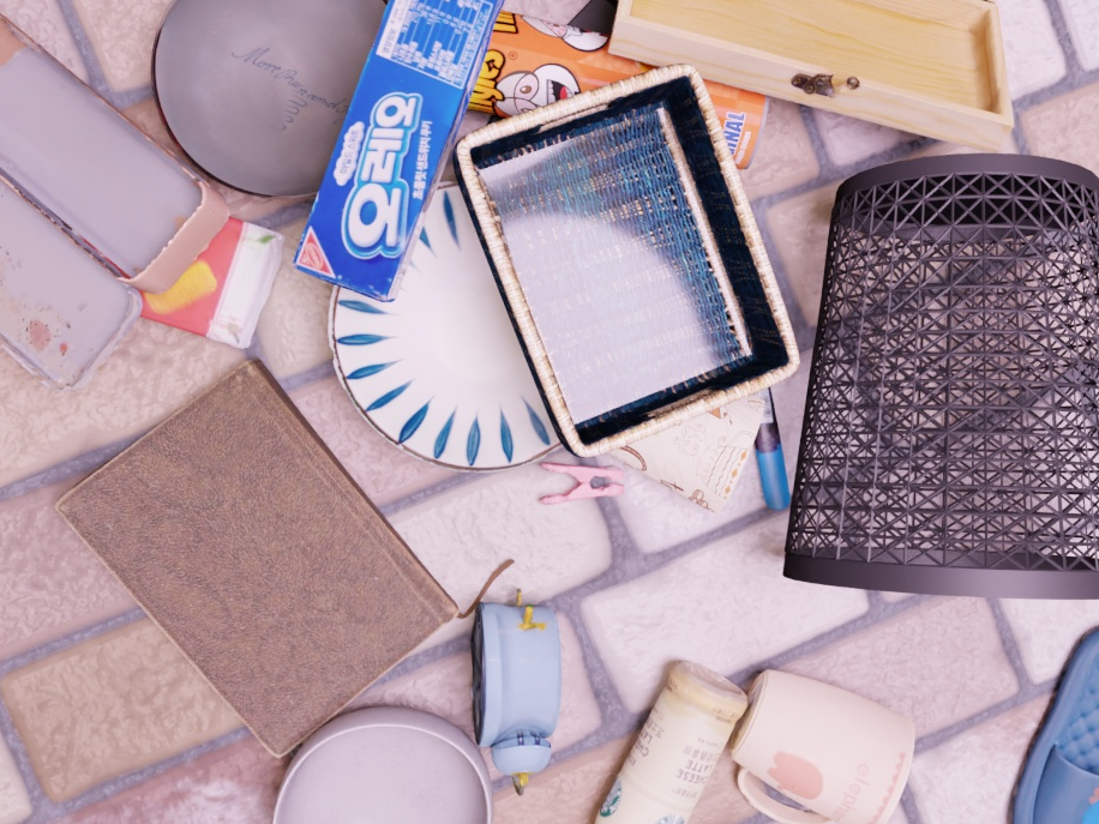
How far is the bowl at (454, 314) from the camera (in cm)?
69.3
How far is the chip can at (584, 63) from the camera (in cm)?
69.1
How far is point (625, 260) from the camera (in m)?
0.598
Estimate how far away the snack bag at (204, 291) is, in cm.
67.8
